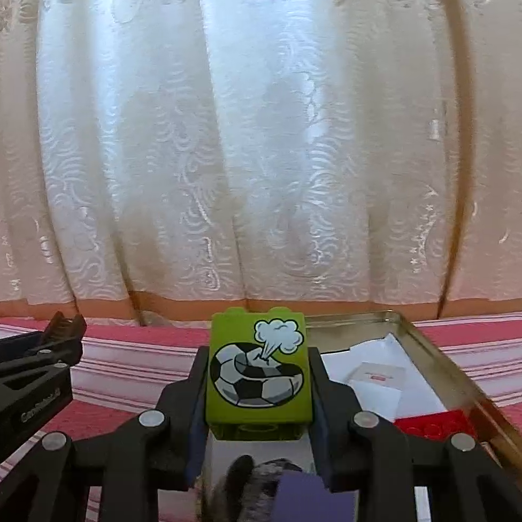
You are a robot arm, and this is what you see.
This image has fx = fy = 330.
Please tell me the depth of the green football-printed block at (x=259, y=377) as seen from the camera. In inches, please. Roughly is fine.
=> Approximately 4 in
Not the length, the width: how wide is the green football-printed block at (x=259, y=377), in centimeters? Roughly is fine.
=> Approximately 3 cm
